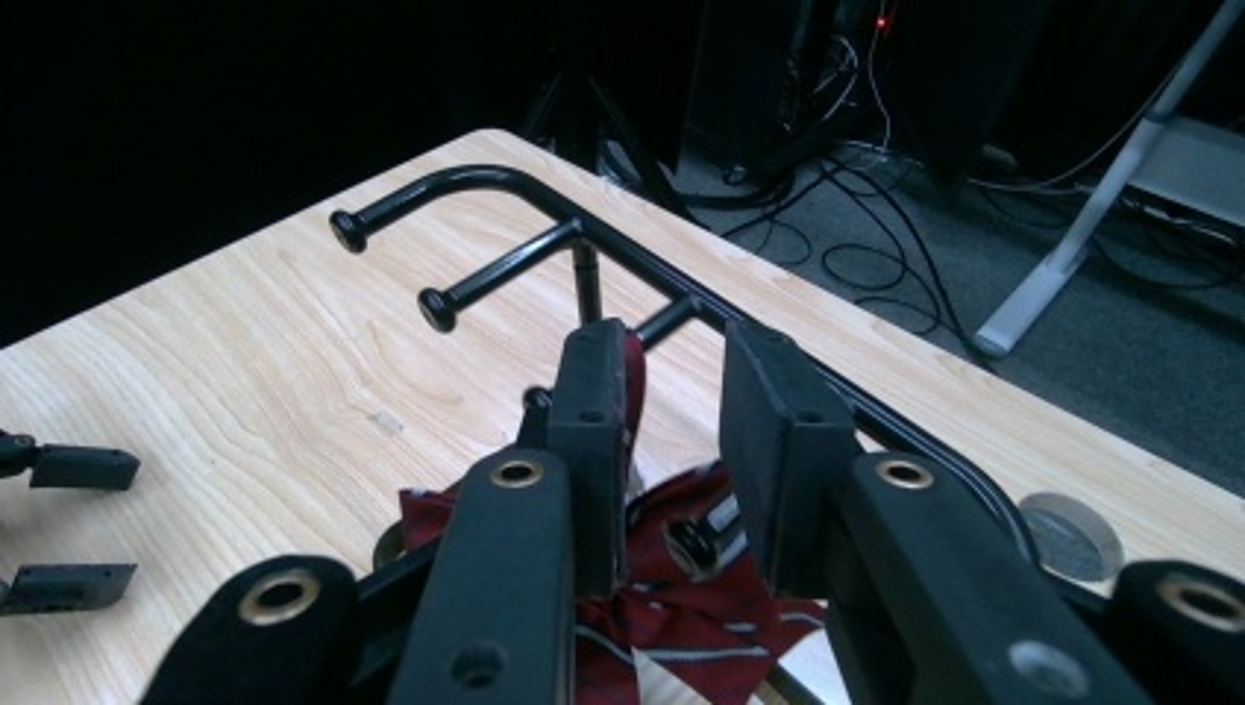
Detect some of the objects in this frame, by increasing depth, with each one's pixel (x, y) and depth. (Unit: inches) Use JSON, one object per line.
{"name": "white metal table leg", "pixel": [1026, 304], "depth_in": 52.4}
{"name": "black cable", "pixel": [1234, 271], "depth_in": 57.5}

